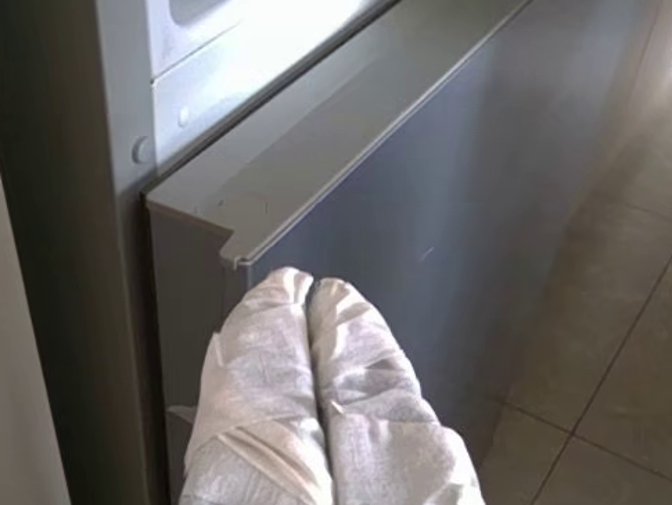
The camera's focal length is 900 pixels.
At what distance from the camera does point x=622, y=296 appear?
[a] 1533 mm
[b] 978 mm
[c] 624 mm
[a] 1533 mm
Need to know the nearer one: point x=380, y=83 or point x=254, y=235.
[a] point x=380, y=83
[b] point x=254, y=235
[b] point x=254, y=235
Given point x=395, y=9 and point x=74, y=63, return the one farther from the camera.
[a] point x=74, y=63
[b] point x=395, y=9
[b] point x=395, y=9
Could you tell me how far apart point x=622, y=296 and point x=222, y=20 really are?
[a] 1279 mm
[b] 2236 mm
[a] 1279 mm
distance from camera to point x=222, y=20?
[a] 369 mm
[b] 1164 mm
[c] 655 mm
[a] 369 mm
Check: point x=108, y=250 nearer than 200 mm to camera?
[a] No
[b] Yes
[a] No
